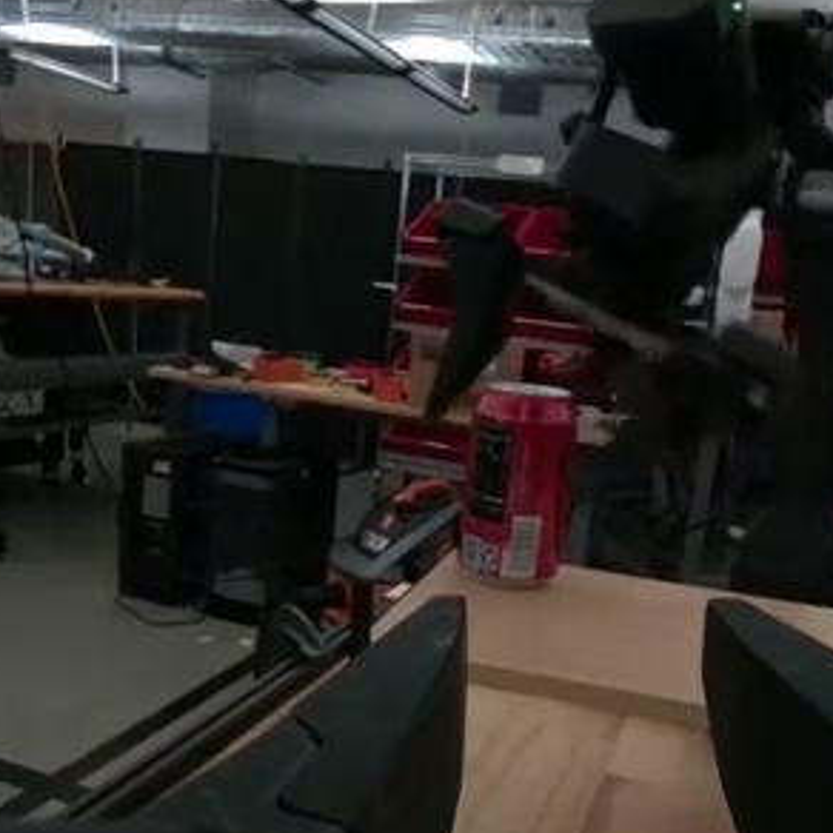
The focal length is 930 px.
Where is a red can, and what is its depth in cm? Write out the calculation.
Pixel: (523, 423)
Edge pixels: (505, 580), (529, 387)
Apparent size = sqrt((529 - 505)^2 + (580 - 387)^2) = 194 px
True size ≈ 11.9 cm
Depth = focal length * true size / apparent size = 930 * 11.9 / 194 = 57.0 cm
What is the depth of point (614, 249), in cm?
40.9
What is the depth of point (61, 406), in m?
3.783
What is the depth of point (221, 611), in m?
3.109
